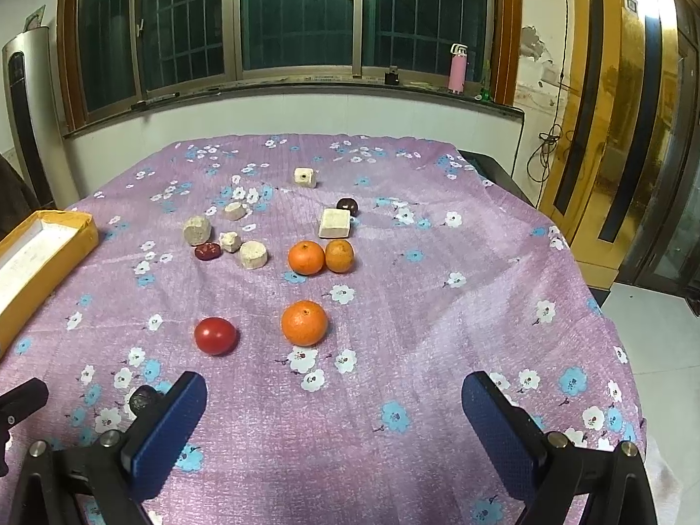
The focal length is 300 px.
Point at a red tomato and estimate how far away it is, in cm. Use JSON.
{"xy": [214, 333], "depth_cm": 21.5}
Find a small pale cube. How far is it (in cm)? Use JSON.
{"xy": [335, 224], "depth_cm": 33.5}
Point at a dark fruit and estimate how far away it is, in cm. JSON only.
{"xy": [208, 251], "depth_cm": 31.1}
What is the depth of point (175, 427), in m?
0.077
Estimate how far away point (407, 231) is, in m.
0.360
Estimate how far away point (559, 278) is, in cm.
24.6
